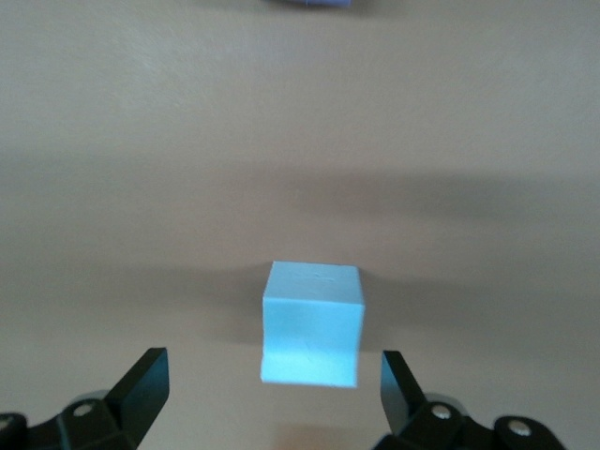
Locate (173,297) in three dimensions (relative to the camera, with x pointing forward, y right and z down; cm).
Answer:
(28.5, -10.1, 5.6)

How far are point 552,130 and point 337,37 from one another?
155mm

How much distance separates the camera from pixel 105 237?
273 mm

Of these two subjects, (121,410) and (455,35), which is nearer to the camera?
(121,410)

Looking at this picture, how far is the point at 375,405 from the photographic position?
307mm

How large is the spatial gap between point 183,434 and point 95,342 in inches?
4.51

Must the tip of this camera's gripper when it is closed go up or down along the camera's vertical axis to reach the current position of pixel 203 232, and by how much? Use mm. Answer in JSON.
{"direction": "up", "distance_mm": 56}

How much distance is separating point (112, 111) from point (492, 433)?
10.67 inches

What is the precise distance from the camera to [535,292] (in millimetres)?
272

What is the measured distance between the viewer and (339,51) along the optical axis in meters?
0.231

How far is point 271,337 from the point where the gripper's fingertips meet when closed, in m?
0.060

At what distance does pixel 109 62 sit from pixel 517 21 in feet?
0.858

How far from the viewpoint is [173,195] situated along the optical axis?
26.2cm

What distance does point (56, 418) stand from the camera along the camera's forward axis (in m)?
0.104

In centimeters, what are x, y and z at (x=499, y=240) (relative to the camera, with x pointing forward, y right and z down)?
(26.2, 14.3, 1.0)

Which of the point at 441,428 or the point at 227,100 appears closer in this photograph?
the point at 441,428

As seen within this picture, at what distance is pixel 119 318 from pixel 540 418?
1.185ft

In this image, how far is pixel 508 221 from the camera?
258 mm

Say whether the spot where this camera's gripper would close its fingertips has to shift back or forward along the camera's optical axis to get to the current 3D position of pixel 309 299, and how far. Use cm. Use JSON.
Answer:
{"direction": "forward", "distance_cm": 5.4}

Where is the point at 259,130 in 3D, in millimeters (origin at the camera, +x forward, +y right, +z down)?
(247, -29, -65)

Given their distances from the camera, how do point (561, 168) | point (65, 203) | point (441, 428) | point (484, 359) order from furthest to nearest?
point (484, 359)
point (65, 203)
point (561, 168)
point (441, 428)

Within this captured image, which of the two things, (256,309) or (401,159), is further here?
(256,309)

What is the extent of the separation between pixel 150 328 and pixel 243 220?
122mm

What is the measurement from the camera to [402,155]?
248mm

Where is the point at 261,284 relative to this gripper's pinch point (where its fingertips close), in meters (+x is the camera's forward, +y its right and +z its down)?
(0.115, -0.021, -0.015)

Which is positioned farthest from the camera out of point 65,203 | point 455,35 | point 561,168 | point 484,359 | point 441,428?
point 484,359

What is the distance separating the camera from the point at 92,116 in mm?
248
